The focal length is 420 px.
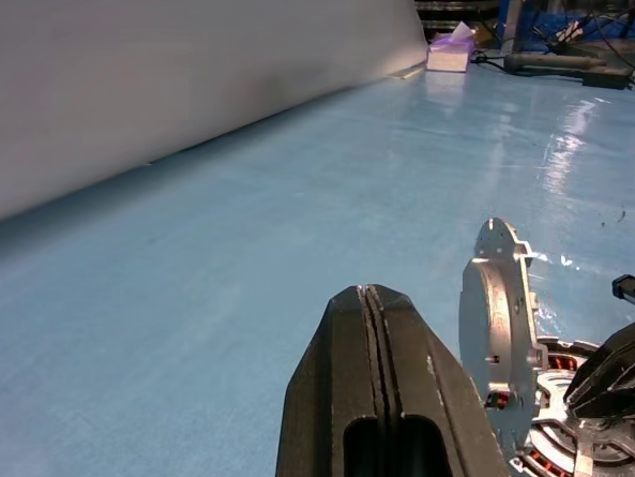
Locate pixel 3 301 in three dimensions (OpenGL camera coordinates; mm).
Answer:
(-255, -52, -342)

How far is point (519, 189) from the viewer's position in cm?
46.9

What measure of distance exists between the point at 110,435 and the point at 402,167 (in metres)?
0.41

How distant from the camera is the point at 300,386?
0.07 m

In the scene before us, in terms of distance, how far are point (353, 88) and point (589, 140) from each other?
41.5 centimetres

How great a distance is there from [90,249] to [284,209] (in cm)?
19.0

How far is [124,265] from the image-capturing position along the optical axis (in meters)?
0.38

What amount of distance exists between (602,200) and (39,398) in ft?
1.77

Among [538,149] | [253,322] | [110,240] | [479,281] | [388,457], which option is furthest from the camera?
[538,149]

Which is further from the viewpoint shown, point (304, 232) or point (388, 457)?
point (304, 232)

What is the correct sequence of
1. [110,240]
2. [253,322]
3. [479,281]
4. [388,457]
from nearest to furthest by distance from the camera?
[388,457] < [479,281] < [253,322] < [110,240]

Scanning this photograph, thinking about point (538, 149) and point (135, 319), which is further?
point (538, 149)

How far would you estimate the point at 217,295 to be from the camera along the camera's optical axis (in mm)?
344

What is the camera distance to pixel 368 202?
454mm

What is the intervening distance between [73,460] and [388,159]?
0.44 meters

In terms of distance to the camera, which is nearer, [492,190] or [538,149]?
[492,190]

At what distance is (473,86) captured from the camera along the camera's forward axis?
82.7cm

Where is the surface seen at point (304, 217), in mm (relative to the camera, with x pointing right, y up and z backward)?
(-13, 22, -432)

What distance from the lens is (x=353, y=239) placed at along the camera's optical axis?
39.8 cm

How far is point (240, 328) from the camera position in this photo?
0.31 m

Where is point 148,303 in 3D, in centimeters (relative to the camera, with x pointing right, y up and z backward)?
(-13.5, -5.3, -33.8)

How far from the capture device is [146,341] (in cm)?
30.6
